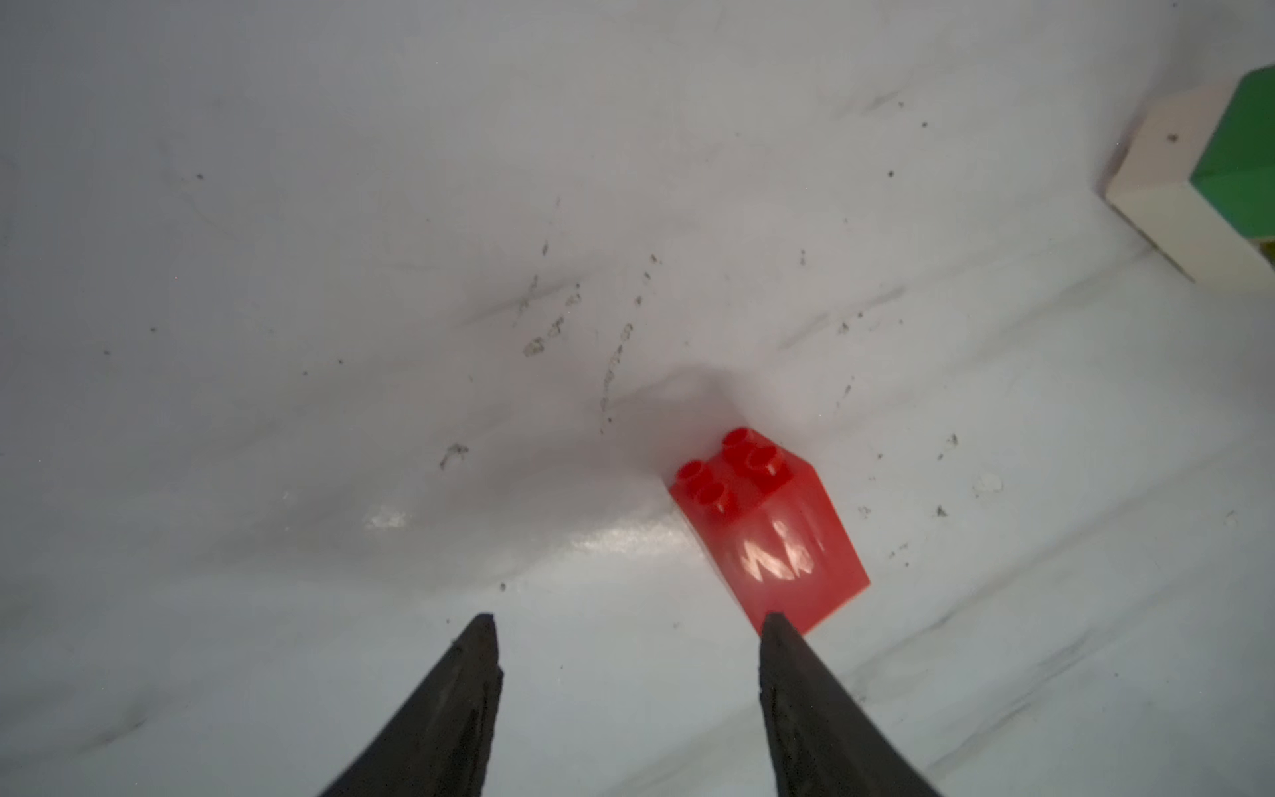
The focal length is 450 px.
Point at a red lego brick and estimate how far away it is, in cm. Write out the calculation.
Pixel: (754, 502)
Opposite edges: (716, 565), (826, 495)
Apparent size = sqrt((826 - 716)**2 + (565 - 495)**2) = 130 px
Real size ~ 3.2 cm
Depth = focal length * real size / apparent size = 450 * 3.2 / 130 = 11.1 cm
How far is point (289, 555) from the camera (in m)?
0.114
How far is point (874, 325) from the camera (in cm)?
13.7
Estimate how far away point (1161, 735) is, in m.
0.205
